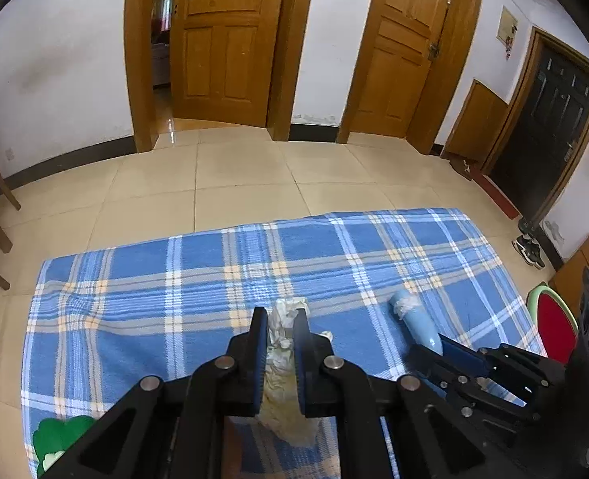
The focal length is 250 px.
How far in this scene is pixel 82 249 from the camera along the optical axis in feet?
2.524

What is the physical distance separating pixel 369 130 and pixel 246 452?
7.193ft

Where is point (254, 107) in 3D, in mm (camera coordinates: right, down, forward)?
(-265, -924, 1539)

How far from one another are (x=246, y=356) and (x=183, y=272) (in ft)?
0.396

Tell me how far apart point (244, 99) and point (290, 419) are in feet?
5.889

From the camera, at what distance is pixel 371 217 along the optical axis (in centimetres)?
25.5

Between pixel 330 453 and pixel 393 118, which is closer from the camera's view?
pixel 330 453

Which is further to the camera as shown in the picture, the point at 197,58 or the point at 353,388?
the point at 197,58

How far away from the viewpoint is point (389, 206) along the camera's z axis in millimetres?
1252

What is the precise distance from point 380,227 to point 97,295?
0.893 ft

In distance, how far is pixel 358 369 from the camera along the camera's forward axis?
2.82 inches

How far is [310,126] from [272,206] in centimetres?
75.7

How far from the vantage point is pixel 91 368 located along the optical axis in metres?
0.108

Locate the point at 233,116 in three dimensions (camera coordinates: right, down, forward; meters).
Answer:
(-0.431, -0.897, 1.604)

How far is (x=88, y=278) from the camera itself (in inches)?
6.10

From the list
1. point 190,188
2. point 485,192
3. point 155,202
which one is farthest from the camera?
point 485,192

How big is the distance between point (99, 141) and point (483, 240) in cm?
180.9

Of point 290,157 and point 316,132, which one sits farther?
point 316,132

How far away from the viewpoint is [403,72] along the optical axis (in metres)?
1.523

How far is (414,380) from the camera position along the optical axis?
62 mm

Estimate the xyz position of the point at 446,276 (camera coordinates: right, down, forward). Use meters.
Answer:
(0.158, 0.036, 0.220)

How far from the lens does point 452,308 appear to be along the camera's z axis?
19.4 cm

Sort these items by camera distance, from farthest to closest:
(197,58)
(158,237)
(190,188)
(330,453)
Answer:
(197,58)
(190,188)
(158,237)
(330,453)
